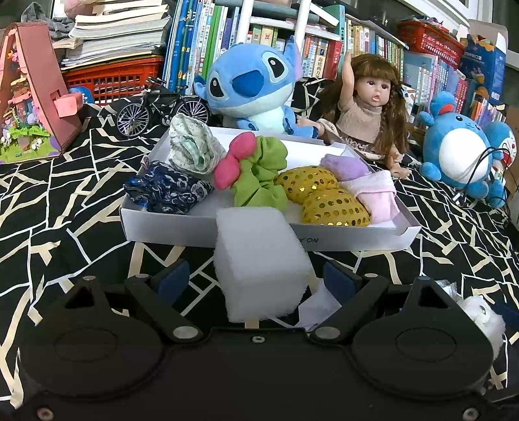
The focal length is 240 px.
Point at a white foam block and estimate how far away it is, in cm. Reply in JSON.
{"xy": [263, 268], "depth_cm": 13.0}
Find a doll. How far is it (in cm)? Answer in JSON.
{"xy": [365, 106], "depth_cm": 41.3}
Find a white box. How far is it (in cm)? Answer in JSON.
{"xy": [195, 228], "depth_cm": 19.1}
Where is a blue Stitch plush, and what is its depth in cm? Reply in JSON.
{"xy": [251, 81], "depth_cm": 32.2}
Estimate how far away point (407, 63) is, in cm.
50.5
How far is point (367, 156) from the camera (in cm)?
44.0
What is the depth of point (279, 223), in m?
0.161
